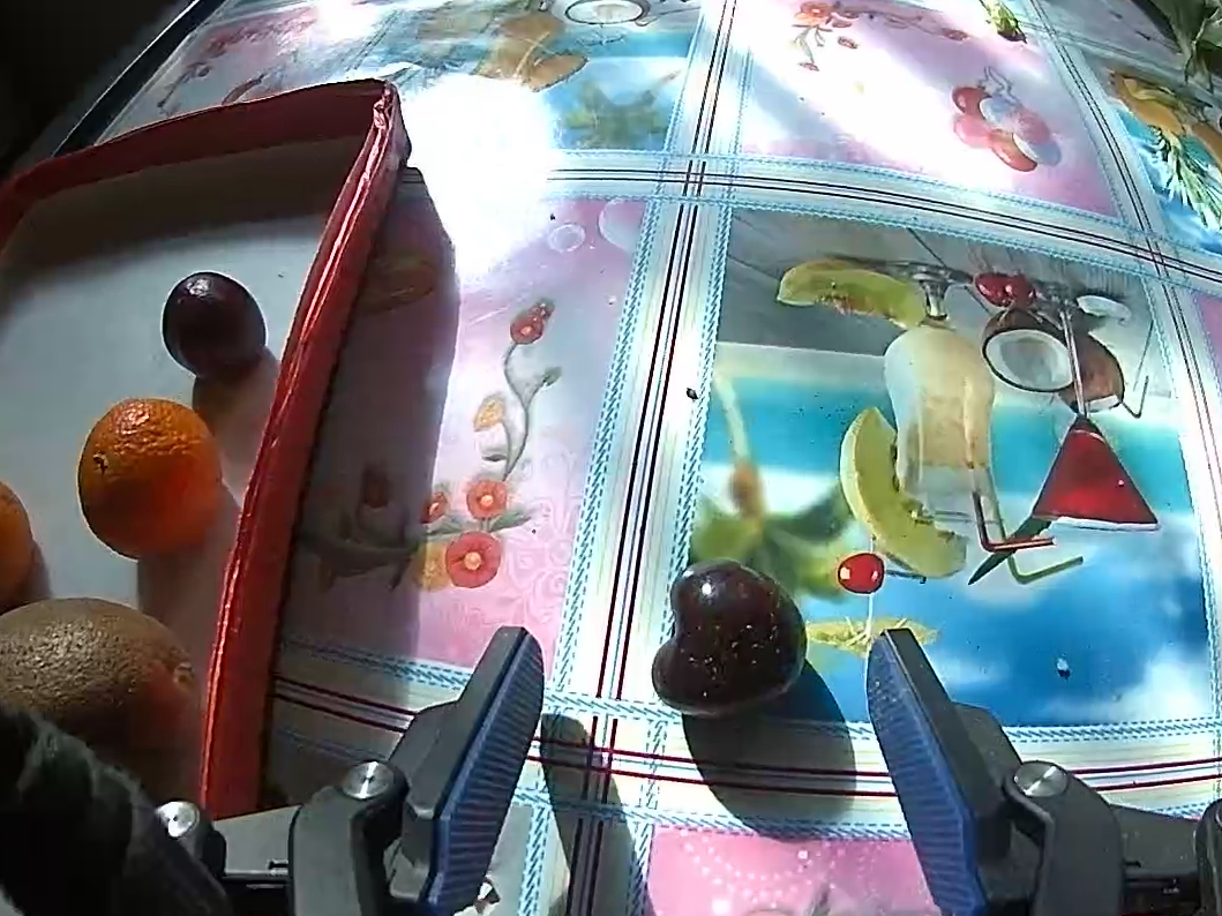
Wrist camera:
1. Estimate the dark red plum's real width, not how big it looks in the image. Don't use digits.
two centimetres
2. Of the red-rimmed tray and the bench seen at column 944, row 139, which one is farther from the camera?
the bench
